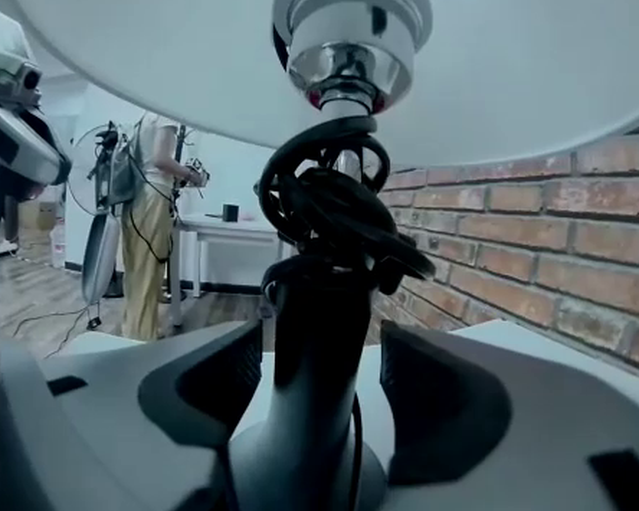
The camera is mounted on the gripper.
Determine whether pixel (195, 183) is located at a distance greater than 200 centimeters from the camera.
nope

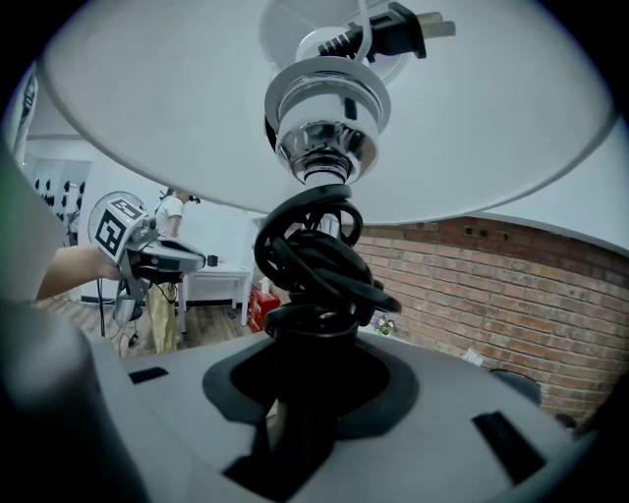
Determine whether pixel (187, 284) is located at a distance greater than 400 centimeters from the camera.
nope

